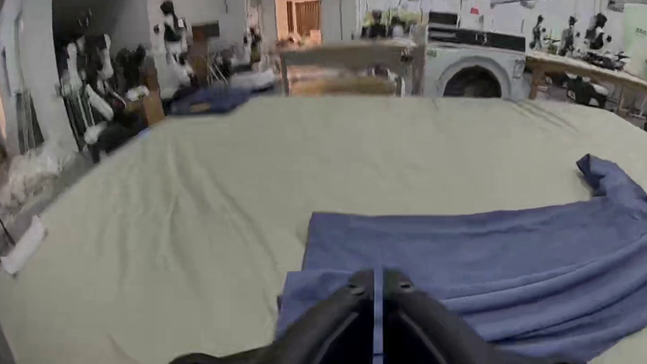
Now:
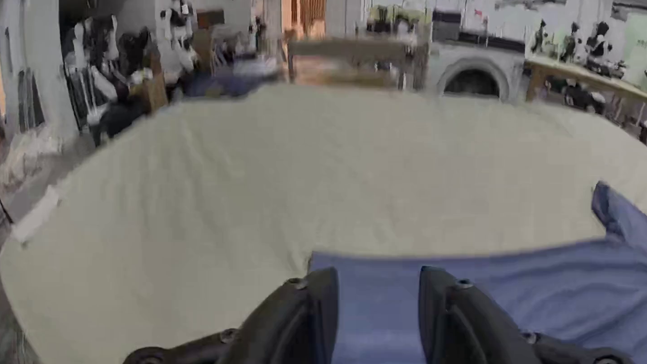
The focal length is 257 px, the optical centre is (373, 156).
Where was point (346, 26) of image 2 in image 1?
[342, 32]
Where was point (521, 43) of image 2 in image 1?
[521, 40]
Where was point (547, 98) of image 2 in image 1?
[548, 93]
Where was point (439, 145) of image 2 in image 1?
[440, 155]
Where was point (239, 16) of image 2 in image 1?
[234, 28]
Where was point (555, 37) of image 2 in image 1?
[553, 31]
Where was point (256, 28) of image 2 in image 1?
[251, 39]
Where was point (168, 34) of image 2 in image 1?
[163, 49]
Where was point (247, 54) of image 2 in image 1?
[243, 66]
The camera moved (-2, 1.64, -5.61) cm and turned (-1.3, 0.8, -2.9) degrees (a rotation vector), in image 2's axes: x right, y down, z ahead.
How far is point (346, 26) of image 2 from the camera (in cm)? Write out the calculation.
Match in image 1: (342, 32)
Lens distortion: too large to triangulate
Depth by eye: about 558.9 cm
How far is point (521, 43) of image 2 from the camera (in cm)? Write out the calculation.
Match in image 1: (521, 40)
Lens distortion: too large to triangulate
Depth by eye: about 123.3 cm
